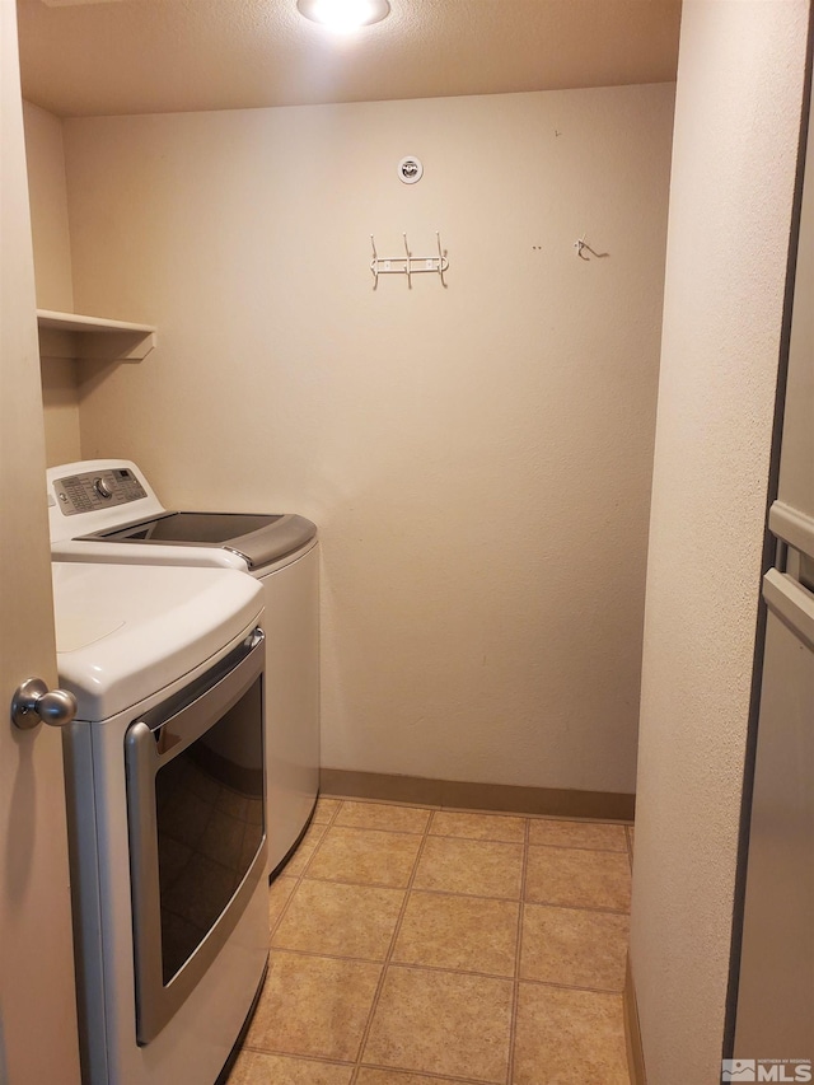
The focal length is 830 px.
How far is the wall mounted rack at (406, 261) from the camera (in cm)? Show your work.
Opposite edges: (369, 263), (449, 264)
Real span ≈ 24.3 cm
Apparent span = √((449 - 369)² + (264 - 263)²) = 80 px
Distance = focal length × real span / apparent span = 830 × 24.3 / 80 = 252.1 cm
